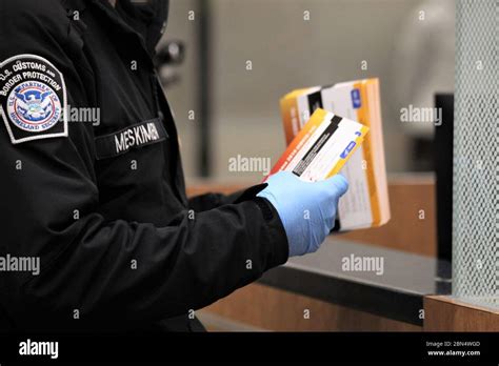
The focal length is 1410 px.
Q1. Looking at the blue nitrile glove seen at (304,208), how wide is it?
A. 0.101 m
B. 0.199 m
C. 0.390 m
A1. A

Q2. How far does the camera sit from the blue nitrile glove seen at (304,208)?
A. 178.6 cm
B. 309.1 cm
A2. A

